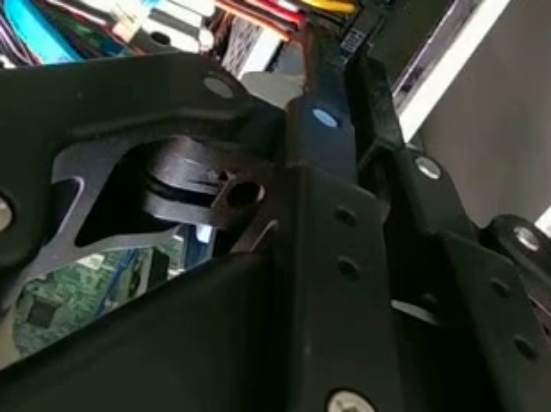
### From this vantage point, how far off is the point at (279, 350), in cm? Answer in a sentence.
I'd say 7.6cm.

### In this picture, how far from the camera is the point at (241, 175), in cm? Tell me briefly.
11.8cm, roughly.

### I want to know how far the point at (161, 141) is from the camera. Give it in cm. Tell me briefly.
Around 10.9cm.

